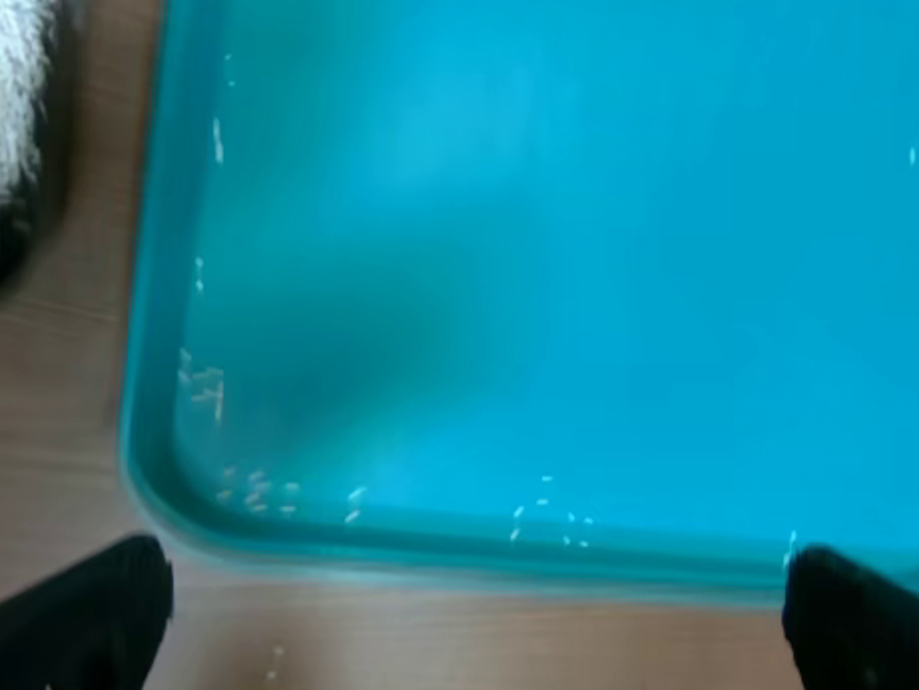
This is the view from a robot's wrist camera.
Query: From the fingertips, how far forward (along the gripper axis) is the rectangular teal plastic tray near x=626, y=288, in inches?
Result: Approximately 6.5 inches
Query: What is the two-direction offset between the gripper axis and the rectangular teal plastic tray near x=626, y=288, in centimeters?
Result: 5.7 centimeters to the right, then 2.0 centimeters down
